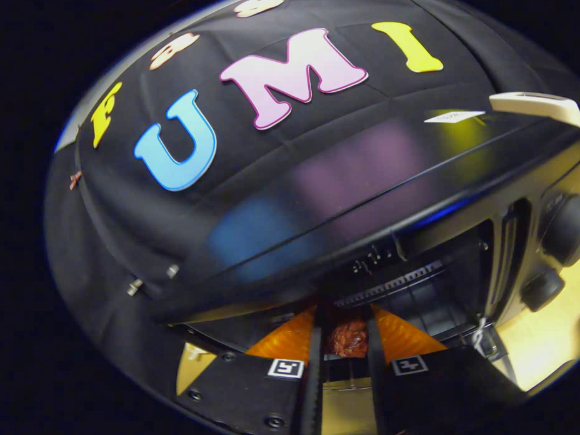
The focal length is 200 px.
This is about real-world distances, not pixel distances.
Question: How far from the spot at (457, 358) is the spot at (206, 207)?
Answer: About 68.9cm.

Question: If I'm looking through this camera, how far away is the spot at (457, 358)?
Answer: About 3.9cm.

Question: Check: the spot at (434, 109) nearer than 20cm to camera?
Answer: No.

